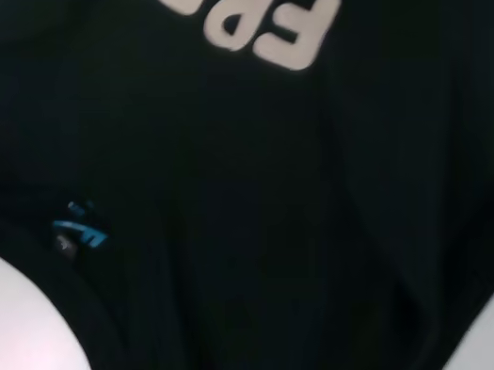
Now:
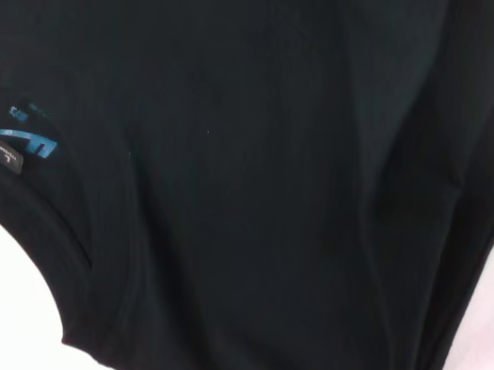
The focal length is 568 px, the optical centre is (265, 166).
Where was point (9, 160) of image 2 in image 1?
[65, 248]
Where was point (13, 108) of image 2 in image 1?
[72, 203]
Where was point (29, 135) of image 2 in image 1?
[84, 227]
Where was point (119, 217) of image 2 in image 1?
[155, 304]
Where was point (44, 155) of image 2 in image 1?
[94, 245]
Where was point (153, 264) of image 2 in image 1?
[182, 348]
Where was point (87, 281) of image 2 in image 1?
[122, 360]
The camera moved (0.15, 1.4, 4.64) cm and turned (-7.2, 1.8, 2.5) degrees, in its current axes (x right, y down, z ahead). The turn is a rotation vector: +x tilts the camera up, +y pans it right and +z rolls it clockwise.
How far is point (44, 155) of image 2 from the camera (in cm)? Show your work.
Match in image 1: (94, 245)
Lens distortion: small
With the camera's turn undone = (94, 245) rotated by (7.2, -1.8, -2.5) degrees = (78, 181)
Parallax in x = 78 - 44 = 34 px
Pixels from centre = 78 - 265 = -187 px
Depth = (focal length * move right - pixels from centre * move ahead) / parallax = (568 * 0.15 - (-187) * 4.64) / 34 = (85.2 - (-867.68)) / 34 = 952.88 / 34 = 28.0 cm
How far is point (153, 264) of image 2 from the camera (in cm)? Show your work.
Match in image 1: (182, 348)
Lens distortion: small
With the camera's turn undone = (182, 348) rotated by (7.2, -1.8, -2.5) degrees = (173, 276)
Parallax in x = 173 - 153 = 20 px
Pixels from centre = 173 - 265 = -92 px
Depth = (focal length * move right - pixels from centre * move ahead) / parallax = (568 * 0.15 - (-92) * 4.64) / 20 = (85.2 - (-426.88)) / 20 = 512.08 / 20 = 25.6 cm
